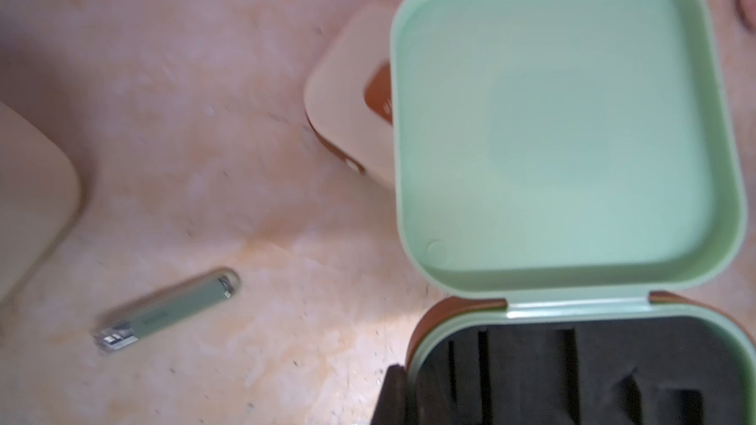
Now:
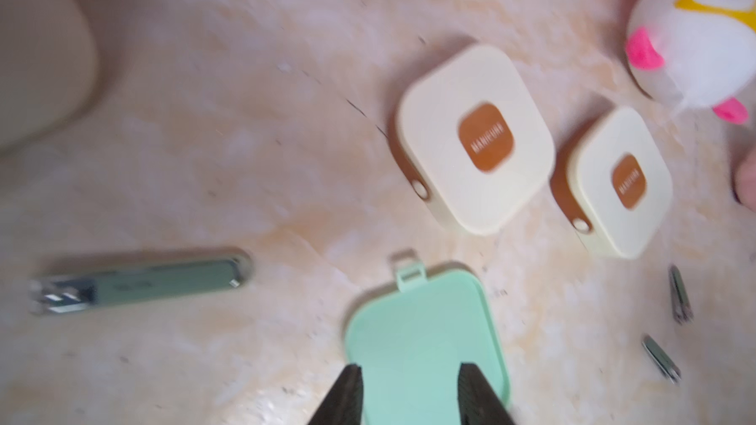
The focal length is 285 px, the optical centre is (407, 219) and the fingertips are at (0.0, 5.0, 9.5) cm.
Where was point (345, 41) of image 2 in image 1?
[250, 65]
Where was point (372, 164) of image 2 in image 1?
[308, 160]
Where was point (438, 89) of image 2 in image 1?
[333, 70]
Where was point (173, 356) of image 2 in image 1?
[204, 359]
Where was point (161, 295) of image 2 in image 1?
[179, 318]
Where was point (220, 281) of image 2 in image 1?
[217, 296]
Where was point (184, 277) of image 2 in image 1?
[188, 301]
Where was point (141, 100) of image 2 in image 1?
[117, 182]
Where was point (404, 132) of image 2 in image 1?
[314, 122]
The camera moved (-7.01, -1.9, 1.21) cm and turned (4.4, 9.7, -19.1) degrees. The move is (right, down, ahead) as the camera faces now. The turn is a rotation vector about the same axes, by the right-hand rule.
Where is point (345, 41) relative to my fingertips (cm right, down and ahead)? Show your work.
In image 1: (250, 65)
Lens distortion: small
With the camera's turn undone = (250, 65) rotated by (-4.4, -9.7, 19.1) degrees = (252, 26)
Shift in x = 252 - 345 = -93 px
Pixels from centre = 252 - 407 = -155 px
Depth = (focal length * move right - pixels from centre * move ahead) / shift = (285 * (-7.01) - (-155) * 1.21) / (-93) = (-1997.85 - (-187.55)) / (-93) = -1810.3 / (-93) = 19.5 cm
Right of the camera ~ -4.3 cm
Down from the camera ~ -11.4 cm
From the fingertips = (right, down, depth) - fingertips = (-4.3, -11.4, 19.5) - (0.0, 5.0, 9.5) = (-4.3, -16.4, 10.0) cm
Is that point where the fingertips would close? no
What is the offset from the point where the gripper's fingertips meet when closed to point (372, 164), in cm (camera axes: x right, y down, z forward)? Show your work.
In image 1: (308, 160)
Lens distortion: small
With the camera's turn undone = (308, 160) rotated by (-4.4, -9.7, 19.1) degrees = (277, 140)
Shift in x = 277 - 372 = -95 px
Pixels from centre = 277 - 407 = -130 px
Depth = (focal length * move right - pixels from centre * move ahead) / shift = (285 * (-7.01) - (-130) * 1.21) / (-95) = (-1997.85 - (-157.3)) / (-95) = -1840.55 / (-95) = 19.4 cm
Right of the camera ~ -2.4 cm
Down from the camera ~ -3.5 cm
From the fingertips = (right, down, depth) - fingertips = (-2.4, -3.5, 19.4) - (0.0, 5.0, 9.5) = (-2.4, -8.5, 9.9) cm
Is that point where the fingertips would close? no
